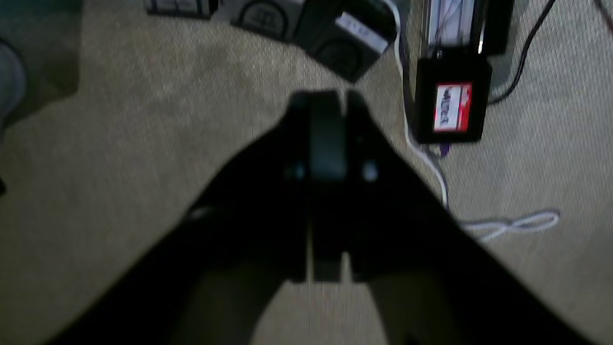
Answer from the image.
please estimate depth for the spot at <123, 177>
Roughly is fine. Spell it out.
eighty-three centimetres
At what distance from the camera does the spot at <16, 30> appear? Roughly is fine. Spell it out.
sixty-six centimetres
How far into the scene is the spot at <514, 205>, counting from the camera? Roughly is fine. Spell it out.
seventy-six centimetres
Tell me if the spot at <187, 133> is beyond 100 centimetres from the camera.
no
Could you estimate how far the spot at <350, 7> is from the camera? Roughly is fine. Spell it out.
fifty-five centimetres
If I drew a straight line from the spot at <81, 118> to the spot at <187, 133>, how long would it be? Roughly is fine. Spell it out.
eighteen centimetres
